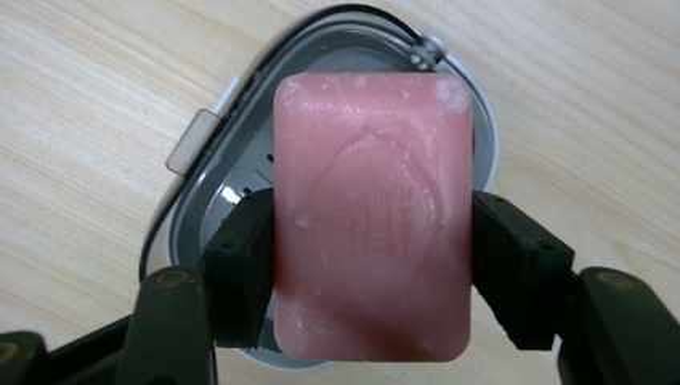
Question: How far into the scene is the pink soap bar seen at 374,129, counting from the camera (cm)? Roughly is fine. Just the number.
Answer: 8

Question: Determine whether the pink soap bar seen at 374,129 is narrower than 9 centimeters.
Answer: Yes.

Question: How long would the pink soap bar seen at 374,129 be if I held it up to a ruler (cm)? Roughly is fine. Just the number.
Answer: 7

